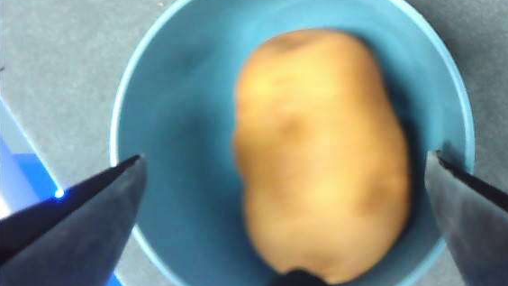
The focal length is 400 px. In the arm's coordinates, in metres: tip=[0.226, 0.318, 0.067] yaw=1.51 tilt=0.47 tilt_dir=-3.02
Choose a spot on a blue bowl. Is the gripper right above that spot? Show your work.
Blue bowl: at (173, 115)
Spot straight below the gripper: (293, 164)
Offset right in the image ~ -0.052 m
Offset up in the image ~ 0.017 m
Image right, in the arm's axes = (cos(yaw), sin(yaw)) = (cos(1.51), sin(1.51)) = (0.061, 0.998)
Image up, in the arm's axes = (-sin(yaw), cos(yaw)) = (-0.998, 0.061)
Move = offset right * image right + offset up * image up = -0.052 * (0.061, 0.998) + 0.017 * (-0.998, 0.061) = (-0.020, -0.051) m
New position = tip + move = (0.226, 0.318) + (-0.020, -0.051) = (0.206, 0.267) m
Length of the move = sqrt((-0.020)**2 + (-0.051)**2) = 0.055 m
Lined up (within 0.02 m)? 0.055 >= 0.02, so no
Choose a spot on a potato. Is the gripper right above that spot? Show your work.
Potato: at (321, 150)
Spot straight below the gripper: (293, 164)
Offset right in the image ~ 0.010 m
Offset up in the image ~ 0.006 m
Image right, in the arm's axes = (cos(yaw), sin(yaw)) = (cos(1.51), sin(1.51)) = (0.061, 0.998)
Image up, in the arm's axes = (-sin(yaw), cos(yaw)) = (-0.998, 0.061)
Move = offset right * image right + offset up * image up = 0.010 * (0.061, 0.998) + 0.006 * (-0.998, 0.061) = (-0.005, 0.010) m
New position = tip + move = (0.226, 0.318) + (-0.005, 0.010) = (0.221, 0.328) m
Length of the move = sqrt((-0.005)**2 + 0.010**2) = 0.011 m
Lined up (within 0.02 m)? 0.011 < 0.02, so yes
